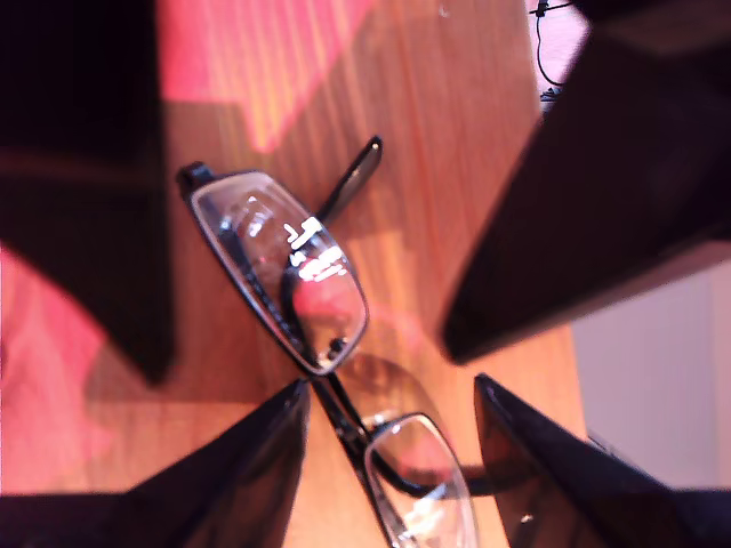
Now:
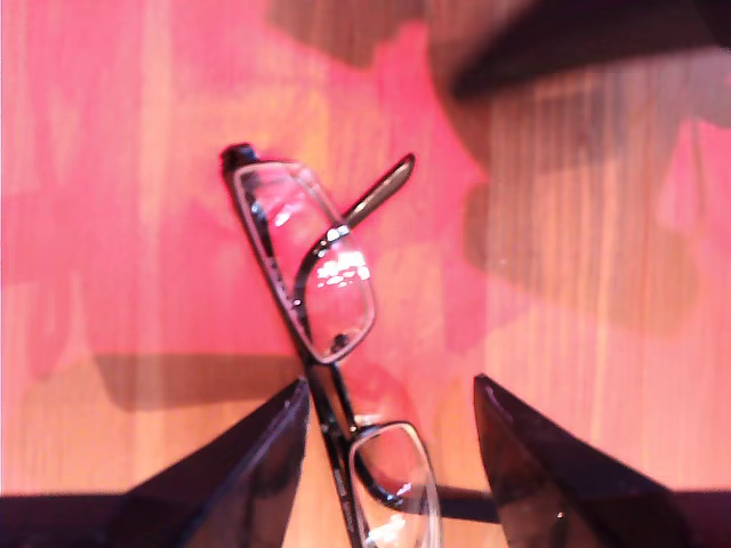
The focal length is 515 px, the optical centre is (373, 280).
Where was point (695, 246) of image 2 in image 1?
hidden
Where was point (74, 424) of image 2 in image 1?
out of view
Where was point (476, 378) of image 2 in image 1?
on the gripper
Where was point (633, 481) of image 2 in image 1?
on the gripper
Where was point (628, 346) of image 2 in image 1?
[460, 449]
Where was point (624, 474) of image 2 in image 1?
on the gripper
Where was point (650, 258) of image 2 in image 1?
hidden
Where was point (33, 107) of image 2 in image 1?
out of view
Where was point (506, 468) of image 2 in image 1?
on the gripper
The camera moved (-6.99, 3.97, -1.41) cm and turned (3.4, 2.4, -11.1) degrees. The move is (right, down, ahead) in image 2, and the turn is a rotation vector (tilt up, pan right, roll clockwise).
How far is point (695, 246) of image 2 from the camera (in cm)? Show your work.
In image 1: hidden, so can't triangulate
Estimated depth ≈ 16.3 cm
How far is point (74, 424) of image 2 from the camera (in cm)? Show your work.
In image 1: out of view, so can't triangulate
Estimated depth ≈ 13.0 cm
